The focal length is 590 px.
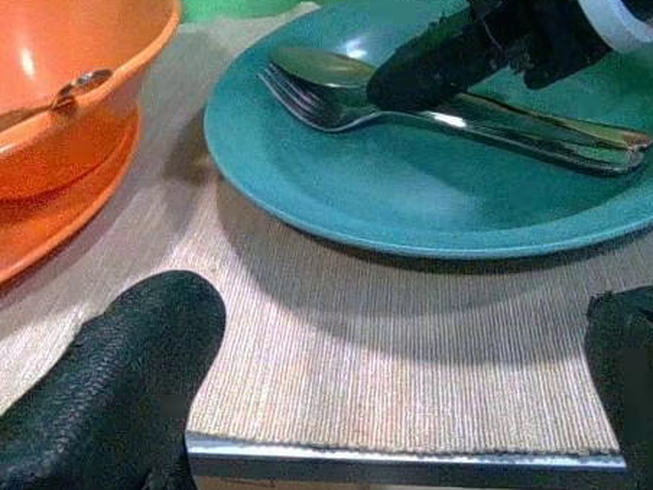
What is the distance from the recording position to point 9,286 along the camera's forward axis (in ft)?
0.778

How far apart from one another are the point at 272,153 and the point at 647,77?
16.6 centimetres

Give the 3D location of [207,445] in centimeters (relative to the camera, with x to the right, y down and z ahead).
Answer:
(-3.5, 6.0, 17.5)

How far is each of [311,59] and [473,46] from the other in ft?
0.298

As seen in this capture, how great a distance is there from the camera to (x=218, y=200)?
0.256 m

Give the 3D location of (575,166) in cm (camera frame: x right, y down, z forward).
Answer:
(10.0, -3.1, 23.2)

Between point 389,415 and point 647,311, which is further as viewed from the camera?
point 389,415

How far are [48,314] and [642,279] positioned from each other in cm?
21.4

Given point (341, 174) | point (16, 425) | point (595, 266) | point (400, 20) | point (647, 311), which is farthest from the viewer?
point (400, 20)

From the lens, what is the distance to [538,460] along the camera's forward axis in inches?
6.22

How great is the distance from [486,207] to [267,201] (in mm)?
89

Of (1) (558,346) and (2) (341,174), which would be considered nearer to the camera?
(1) (558,346)

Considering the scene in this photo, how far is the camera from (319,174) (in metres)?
0.250

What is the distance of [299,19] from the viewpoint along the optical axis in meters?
0.318

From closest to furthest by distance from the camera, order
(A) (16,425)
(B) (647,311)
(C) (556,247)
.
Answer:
(A) (16,425), (B) (647,311), (C) (556,247)

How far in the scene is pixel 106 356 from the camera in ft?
0.233

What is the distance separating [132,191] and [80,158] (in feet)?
0.103

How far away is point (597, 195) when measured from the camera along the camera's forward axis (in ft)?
0.730

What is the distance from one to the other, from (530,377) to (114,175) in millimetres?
186

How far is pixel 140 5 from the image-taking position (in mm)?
281

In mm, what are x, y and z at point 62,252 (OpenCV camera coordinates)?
(-109, 3, 248)

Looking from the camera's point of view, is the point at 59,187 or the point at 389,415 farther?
the point at 59,187

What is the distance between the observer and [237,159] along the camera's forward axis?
229mm
